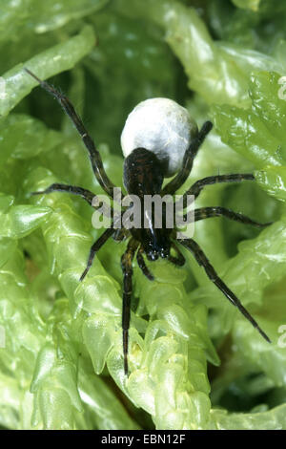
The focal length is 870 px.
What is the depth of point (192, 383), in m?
0.04
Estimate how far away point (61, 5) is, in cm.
4.9
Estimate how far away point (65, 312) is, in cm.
4.2
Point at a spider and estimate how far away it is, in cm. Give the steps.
Pixel: (151, 183)
Opposite edges: (28, 69), (268, 341)
Apparent size = sqrt((268 - 28)^2 + (341 - 69)^2) = 363 px
Actual size: about 1.9 cm
Depth = focal length * actual size / apparent size = 870 * 1.9 / 363 = 4.6 cm
